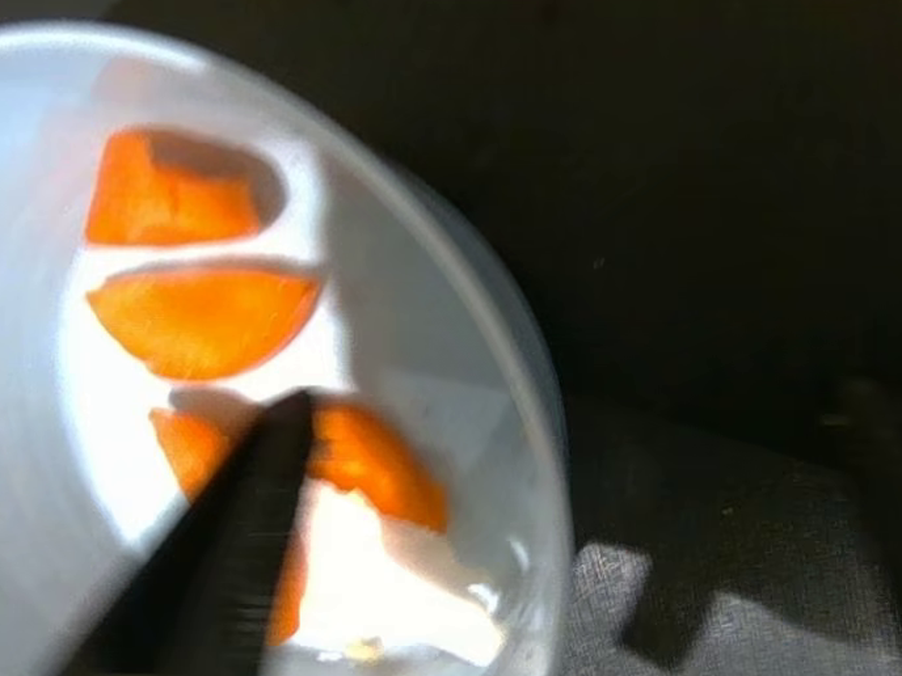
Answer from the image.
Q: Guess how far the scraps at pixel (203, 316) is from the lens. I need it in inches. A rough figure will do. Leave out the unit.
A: 5
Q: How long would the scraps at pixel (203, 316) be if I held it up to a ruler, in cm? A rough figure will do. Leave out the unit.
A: 3
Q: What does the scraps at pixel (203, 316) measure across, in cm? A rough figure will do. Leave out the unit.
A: 2
